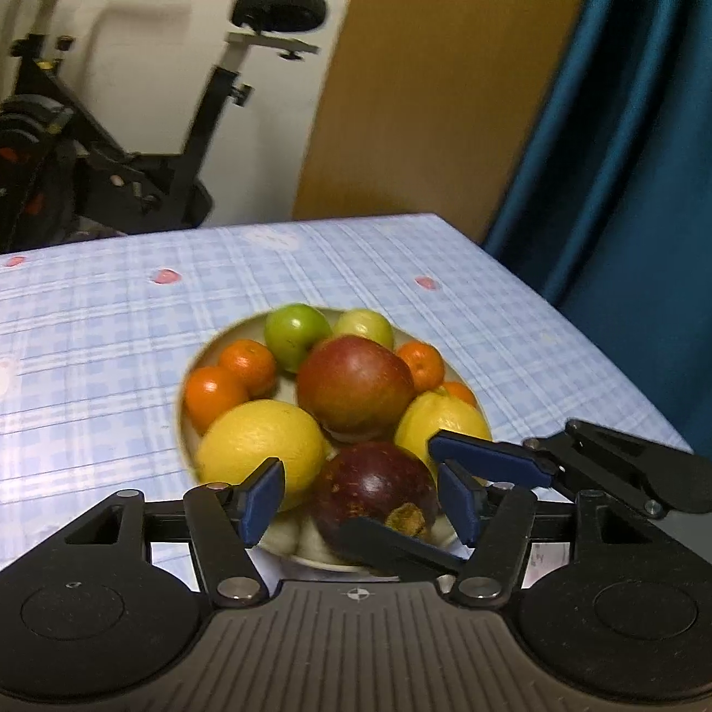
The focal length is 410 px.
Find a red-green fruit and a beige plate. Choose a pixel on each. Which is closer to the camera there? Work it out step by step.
Red-green fruit: at (355, 386), depth ≈ 21.7 cm
Beige plate: at (291, 537), depth ≈ 19.1 cm
Comparison: 19.1 < 21.7
Answer: beige plate
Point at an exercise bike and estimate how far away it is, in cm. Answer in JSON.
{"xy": [60, 169], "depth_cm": 76.1}
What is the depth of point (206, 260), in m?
0.363
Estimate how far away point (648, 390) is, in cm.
45.5
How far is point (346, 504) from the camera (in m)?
0.160
